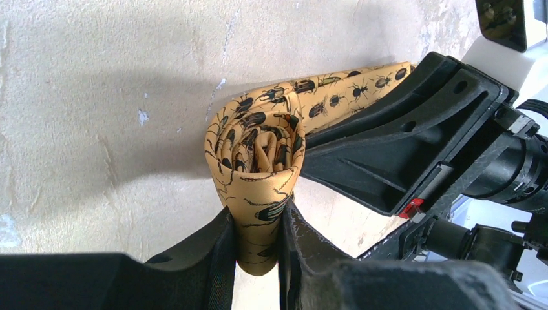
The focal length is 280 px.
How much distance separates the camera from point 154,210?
17.6cm

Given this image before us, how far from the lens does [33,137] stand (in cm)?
12.9

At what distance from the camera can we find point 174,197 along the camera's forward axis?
18.3 centimetres

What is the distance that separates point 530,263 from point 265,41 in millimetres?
466

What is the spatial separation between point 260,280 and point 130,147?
17.3cm

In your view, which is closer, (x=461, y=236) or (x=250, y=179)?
(x=250, y=179)

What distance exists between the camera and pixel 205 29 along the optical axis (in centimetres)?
16.8

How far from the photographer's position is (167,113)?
0.166 metres

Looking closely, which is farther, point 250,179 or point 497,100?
point 497,100

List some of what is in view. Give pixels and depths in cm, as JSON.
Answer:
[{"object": "roll", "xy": [258, 145], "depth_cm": 14.1}]

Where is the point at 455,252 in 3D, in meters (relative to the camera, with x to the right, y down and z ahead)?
(0.299, 0.159, 0.462)

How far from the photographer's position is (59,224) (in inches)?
5.69

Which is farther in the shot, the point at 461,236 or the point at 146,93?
the point at 461,236

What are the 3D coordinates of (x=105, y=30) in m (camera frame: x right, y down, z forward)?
(-0.086, -0.063, 0.136)

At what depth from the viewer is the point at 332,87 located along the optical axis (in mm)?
238

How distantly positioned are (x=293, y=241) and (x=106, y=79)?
0.126 m

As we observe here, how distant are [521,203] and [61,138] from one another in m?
0.285

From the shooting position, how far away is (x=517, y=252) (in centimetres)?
39.9
